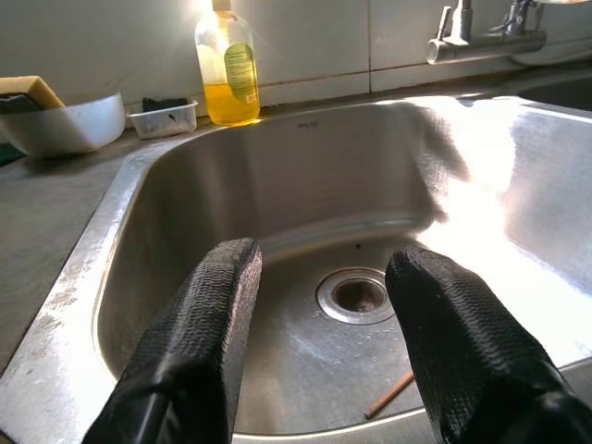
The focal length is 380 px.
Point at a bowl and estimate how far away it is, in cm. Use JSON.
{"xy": [77, 129], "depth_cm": 39.8}
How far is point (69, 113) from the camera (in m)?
0.39
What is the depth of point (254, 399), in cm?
35.3
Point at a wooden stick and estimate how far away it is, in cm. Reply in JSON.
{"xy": [381, 402], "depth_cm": 33.6}
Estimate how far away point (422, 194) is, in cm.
55.9
